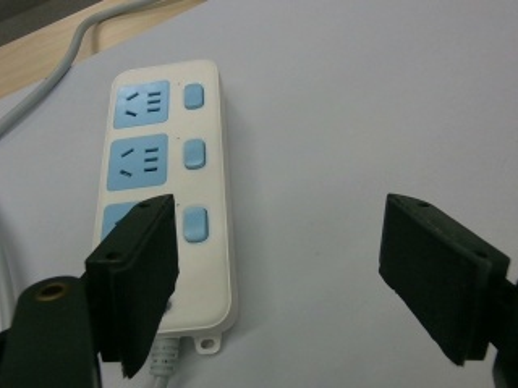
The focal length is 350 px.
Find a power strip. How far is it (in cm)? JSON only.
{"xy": [165, 141], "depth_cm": 20.1}
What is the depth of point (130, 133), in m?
0.207
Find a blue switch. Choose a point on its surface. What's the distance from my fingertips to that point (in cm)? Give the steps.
Where the fingertips would meet: at (284, 214), depth ≈ 11.2 cm
Blue switch: at (196, 223), depth ≈ 17.5 cm
Forward = object depth - fingertip depth = 17.5 - 11.2 = 6.3 cm
Right of the fingertips ≈ -3.8 cm
Down from the fingertips ≈ 0.9 cm
Distance = √(forward² + right² + down²) = √(6.3² + (-3.8)² + 0.9²) = 7.4 cm
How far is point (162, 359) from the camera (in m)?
0.159
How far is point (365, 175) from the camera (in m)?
0.214
